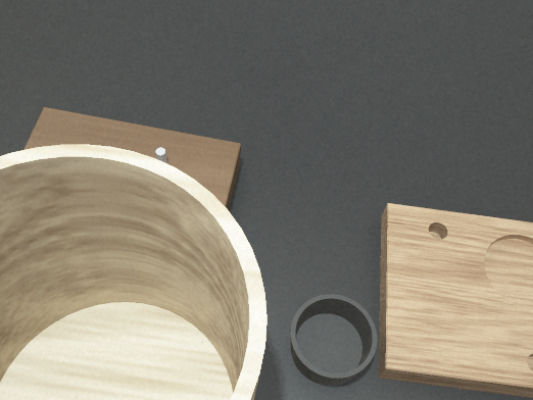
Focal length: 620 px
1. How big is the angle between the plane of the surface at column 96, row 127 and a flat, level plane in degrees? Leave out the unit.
0
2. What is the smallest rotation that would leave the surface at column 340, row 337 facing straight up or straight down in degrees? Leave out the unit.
0
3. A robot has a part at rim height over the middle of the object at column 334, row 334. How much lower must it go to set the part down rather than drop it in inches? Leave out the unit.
0.5
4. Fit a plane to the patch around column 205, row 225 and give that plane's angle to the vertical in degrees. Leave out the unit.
0
